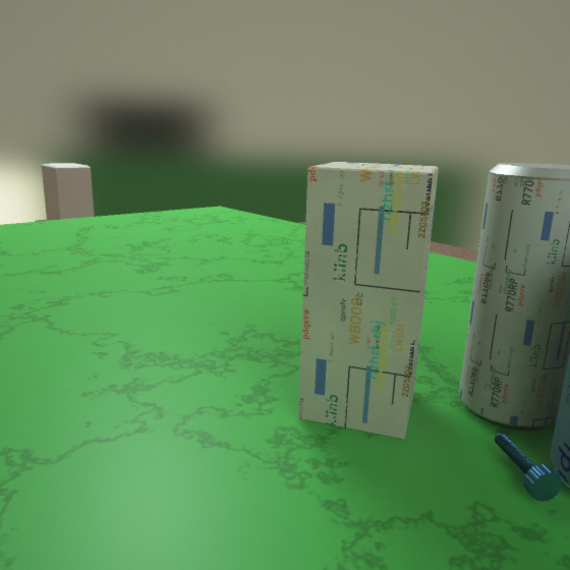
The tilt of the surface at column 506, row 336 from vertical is 0°.
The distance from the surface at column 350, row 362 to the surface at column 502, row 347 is 3.0 inches.
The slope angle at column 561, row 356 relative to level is 90°.
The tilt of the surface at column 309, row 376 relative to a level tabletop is 90°.
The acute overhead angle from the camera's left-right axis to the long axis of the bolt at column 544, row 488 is 81°.
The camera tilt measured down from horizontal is 16°.
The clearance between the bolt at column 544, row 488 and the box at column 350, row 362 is 1.6 inches.
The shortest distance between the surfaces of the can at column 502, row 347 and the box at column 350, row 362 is 1.0 inches.
